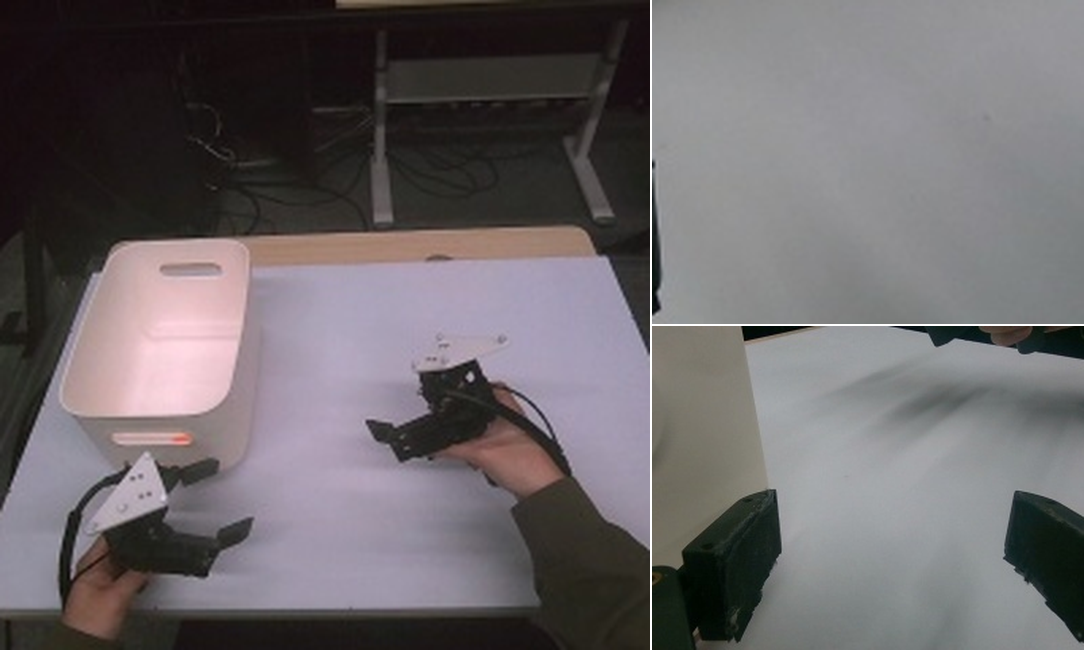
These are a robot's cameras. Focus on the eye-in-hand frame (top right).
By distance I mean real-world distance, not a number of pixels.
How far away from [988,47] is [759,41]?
0.08 metres

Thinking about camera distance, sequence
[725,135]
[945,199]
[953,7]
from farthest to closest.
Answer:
[953,7], [725,135], [945,199]

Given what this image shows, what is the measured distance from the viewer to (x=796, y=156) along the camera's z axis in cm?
19.8

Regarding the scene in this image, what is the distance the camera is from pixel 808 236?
18.3cm

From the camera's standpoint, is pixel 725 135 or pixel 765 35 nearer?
pixel 725 135

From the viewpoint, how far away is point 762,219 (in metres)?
0.19

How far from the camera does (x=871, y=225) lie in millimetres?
183

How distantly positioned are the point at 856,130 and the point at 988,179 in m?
0.04

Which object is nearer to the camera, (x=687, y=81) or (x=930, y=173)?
(x=930, y=173)

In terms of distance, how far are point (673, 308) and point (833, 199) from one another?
5.3 centimetres

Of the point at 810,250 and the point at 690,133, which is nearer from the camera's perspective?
the point at 810,250

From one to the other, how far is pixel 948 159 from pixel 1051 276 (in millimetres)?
47

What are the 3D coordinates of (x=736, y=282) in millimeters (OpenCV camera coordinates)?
(-36, 33, 178)

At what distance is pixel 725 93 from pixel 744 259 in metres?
0.06

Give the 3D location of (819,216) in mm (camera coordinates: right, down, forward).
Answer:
(-14, 16, 186)

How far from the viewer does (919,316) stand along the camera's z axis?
0.17 meters

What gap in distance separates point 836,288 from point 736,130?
0.07 meters

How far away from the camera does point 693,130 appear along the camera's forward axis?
0.21 meters

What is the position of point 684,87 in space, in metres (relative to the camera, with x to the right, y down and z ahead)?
(-0.063, -0.026, 0.218)

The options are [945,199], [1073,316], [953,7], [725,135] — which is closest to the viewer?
[1073,316]

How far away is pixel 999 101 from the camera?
202mm

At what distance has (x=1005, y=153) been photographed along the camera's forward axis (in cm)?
19.1

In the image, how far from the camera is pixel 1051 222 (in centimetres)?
17.8
